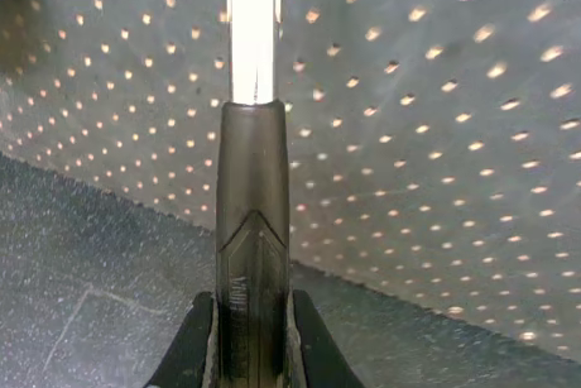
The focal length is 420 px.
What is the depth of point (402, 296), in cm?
30.5
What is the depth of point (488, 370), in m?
0.289
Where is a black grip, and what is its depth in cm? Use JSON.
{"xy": [254, 173], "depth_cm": 8.0}
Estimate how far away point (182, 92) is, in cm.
22.7
